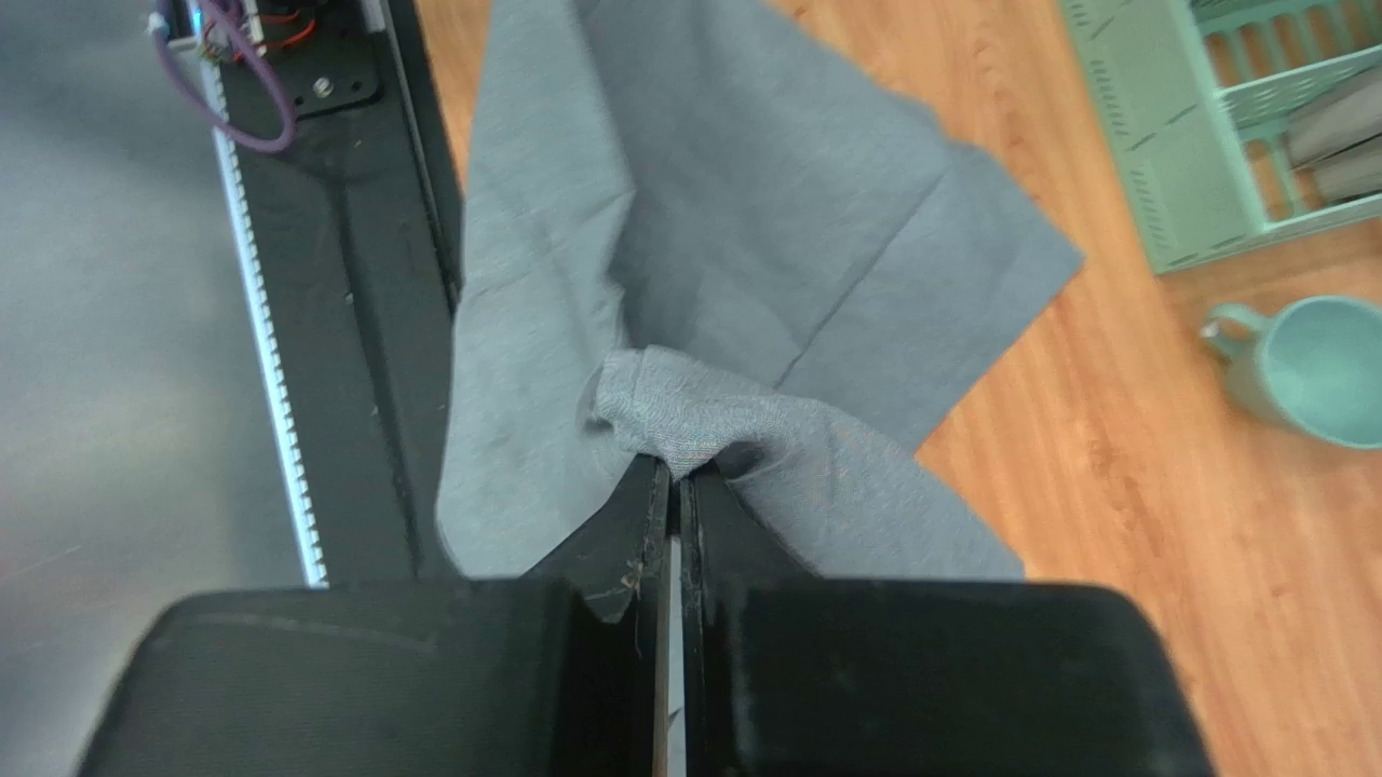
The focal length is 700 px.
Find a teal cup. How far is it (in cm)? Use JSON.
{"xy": [1306, 365], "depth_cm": 44.2}
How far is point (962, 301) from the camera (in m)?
0.454
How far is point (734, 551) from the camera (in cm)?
9.0
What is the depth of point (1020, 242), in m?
0.461
